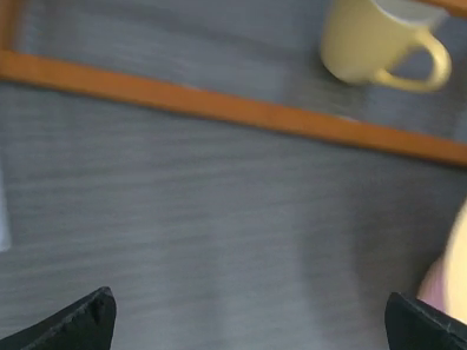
<question>If the image were mirrored left to right before planning, on which side, left or right, would the yellow mug at (375, 27) appear?</question>
<answer>Left</answer>
<question>Which way should the camera pan to bring the yellow mug at (375, 27) to the middle of the frame: right or left?</question>
<answer>Right</answer>
